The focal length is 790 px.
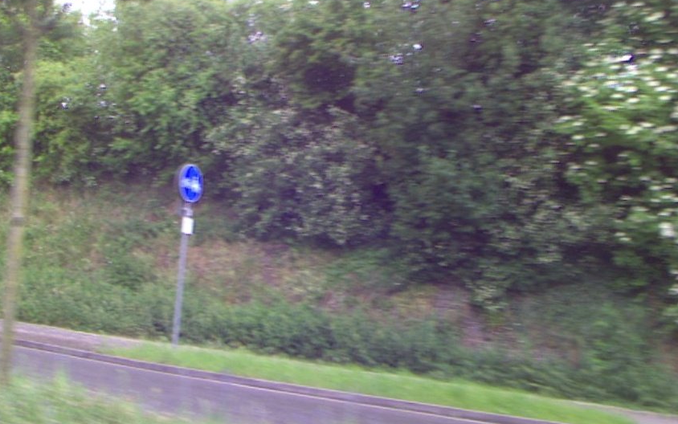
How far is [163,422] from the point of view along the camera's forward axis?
262 inches

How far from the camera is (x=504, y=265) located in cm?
1529

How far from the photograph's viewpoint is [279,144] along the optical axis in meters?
16.9

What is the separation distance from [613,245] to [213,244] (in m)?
8.35

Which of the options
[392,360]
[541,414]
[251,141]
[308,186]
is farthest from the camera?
[251,141]

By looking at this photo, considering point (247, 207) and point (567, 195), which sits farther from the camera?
point (247, 207)

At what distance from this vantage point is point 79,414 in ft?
22.2

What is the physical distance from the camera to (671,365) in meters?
13.9

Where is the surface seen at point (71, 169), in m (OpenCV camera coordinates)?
(-7.03, -1.09, 20.41)

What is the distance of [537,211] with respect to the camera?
15.0 metres

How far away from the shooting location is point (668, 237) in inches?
520

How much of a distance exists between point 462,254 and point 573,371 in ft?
9.42

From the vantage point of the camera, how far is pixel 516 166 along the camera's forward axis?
48.8ft

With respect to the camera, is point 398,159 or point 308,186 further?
point 308,186

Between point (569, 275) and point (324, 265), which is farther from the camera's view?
point (324, 265)

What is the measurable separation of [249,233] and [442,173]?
529cm

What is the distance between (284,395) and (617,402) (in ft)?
18.9

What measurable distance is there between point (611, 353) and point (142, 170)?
462 inches

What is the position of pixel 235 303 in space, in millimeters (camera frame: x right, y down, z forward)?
(-2246, 1886, 16917)

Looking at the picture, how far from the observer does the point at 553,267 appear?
14.9 meters

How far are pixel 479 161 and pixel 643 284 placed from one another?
3505 mm

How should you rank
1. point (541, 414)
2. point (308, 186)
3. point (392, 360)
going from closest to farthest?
1. point (541, 414)
2. point (392, 360)
3. point (308, 186)

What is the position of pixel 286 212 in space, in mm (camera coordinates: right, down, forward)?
(-1149, 18, 17071)
